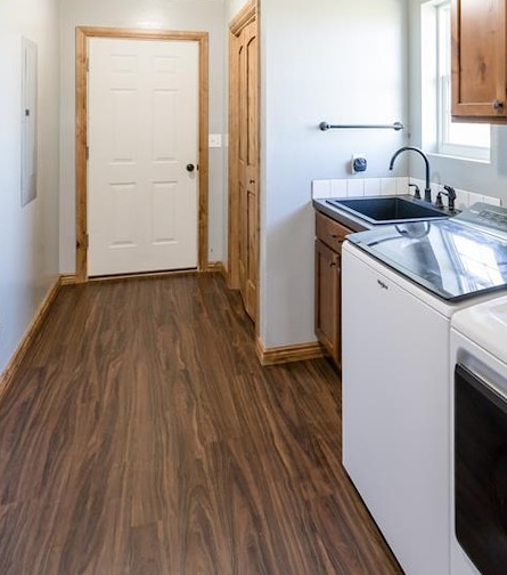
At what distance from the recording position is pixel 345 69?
2.97 m

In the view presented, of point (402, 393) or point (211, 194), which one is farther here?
point (211, 194)

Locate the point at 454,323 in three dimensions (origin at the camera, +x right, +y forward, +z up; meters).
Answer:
(0.48, 1.27, -0.08)

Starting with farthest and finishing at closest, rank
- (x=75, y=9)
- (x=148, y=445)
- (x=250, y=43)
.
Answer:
(x=75, y=9), (x=250, y=43), (x=148, y=445)

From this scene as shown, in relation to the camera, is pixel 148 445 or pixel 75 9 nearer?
pixel 148 445

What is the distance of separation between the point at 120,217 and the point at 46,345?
1628 millimetres

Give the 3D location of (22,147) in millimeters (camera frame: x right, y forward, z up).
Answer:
(-1343, 3186, 818)

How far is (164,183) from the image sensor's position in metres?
4.82

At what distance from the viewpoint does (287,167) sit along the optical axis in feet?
9.85

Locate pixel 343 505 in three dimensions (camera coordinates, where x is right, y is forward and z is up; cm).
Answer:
(33, 199, -78)

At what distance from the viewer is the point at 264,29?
113 inches

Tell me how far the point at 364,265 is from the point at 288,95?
1.49 metres

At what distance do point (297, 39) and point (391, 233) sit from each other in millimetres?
1477

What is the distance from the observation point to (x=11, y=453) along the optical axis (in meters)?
2.39

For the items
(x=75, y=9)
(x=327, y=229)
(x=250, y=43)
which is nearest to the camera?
(x=327, y=229)

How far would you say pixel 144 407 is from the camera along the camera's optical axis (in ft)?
8.99

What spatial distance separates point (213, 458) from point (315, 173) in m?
1.62

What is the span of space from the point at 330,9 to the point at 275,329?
1.84 metres

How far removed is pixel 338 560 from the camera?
1753mm

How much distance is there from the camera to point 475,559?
122 centimetres

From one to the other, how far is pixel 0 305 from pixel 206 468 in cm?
139

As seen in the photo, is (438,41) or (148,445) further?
(438,41)

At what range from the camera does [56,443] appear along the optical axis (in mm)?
2455
